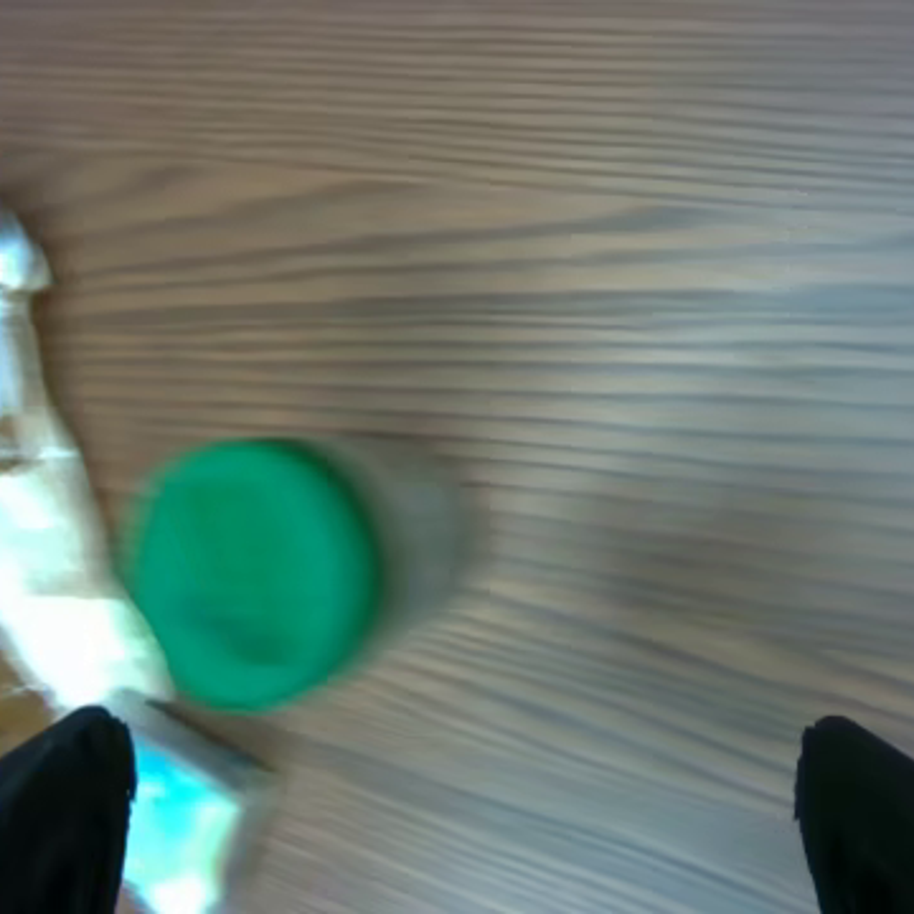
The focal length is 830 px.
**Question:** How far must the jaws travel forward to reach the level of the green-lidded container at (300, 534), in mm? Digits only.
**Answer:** 92

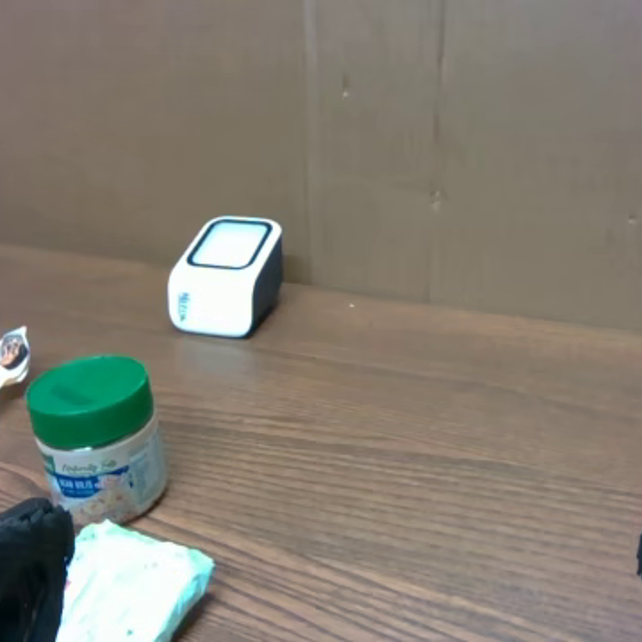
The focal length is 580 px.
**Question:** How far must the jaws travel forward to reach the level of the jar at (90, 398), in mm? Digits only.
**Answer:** 199

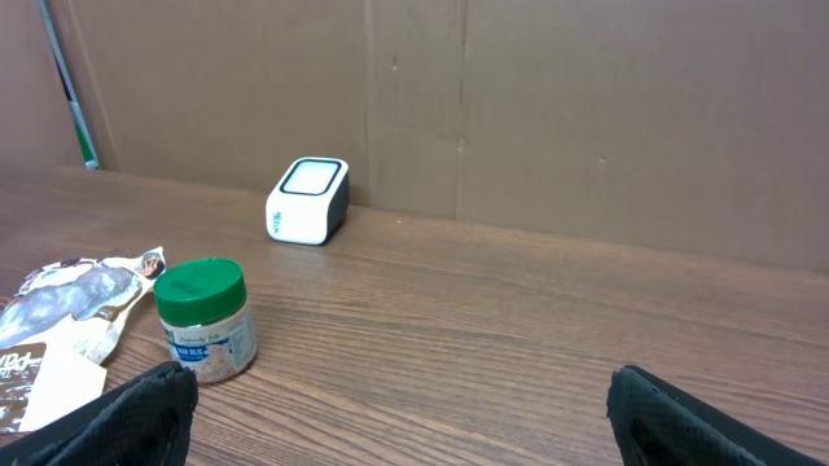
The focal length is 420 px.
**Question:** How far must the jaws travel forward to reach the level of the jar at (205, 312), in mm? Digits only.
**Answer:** 185

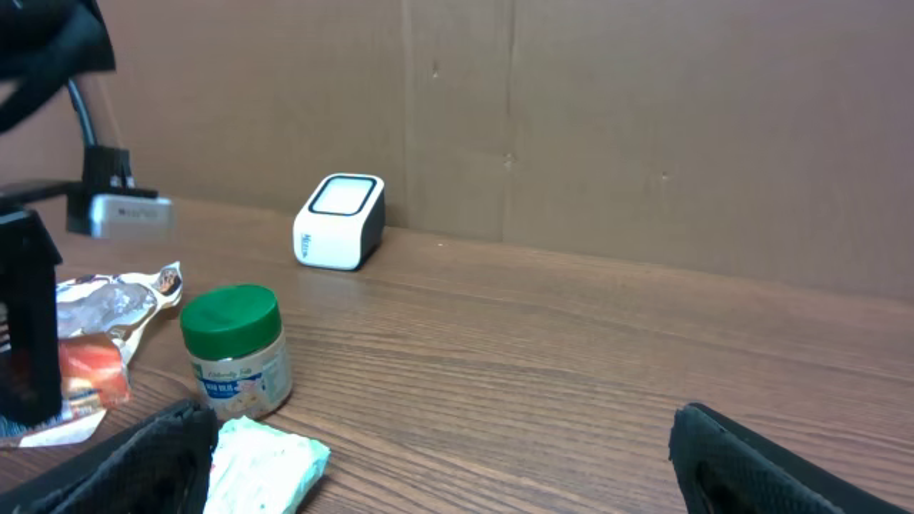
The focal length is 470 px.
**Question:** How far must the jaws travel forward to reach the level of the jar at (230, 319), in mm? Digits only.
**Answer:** 199

